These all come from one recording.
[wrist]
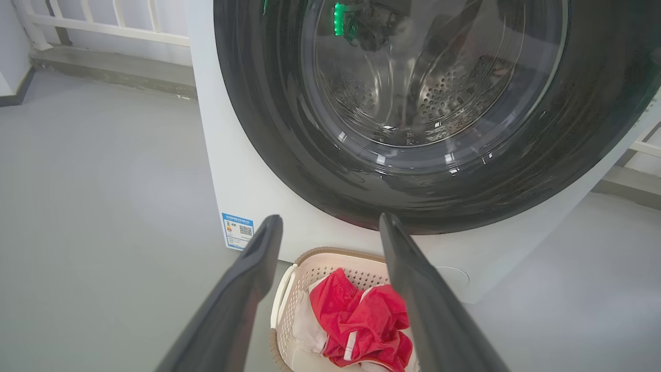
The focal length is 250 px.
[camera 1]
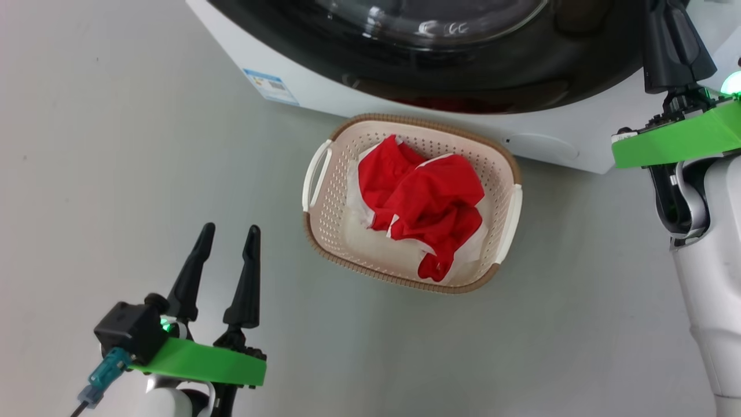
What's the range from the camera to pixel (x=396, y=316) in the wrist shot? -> roughly 452 millimetres
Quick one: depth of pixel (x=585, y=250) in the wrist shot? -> roughly 897 millimetres
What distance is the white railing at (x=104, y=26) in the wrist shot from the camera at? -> roughly 1113 millimetres
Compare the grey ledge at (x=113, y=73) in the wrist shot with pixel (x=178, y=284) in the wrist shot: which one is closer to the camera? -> pixel (x=178, y=284) in the wrist shot
